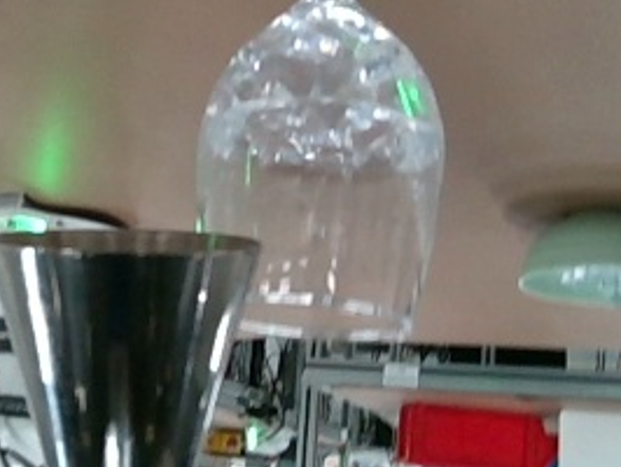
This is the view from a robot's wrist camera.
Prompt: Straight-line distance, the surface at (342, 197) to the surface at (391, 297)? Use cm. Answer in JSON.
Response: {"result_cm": 3.4}

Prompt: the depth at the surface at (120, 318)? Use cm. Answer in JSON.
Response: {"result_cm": 11.4}

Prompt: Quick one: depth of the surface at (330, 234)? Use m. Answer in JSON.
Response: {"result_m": 0.272}

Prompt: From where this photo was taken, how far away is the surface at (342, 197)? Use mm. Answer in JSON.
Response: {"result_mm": 272}

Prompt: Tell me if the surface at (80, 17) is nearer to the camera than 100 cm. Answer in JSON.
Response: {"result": true}

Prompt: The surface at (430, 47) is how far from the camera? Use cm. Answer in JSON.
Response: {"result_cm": 52.1}

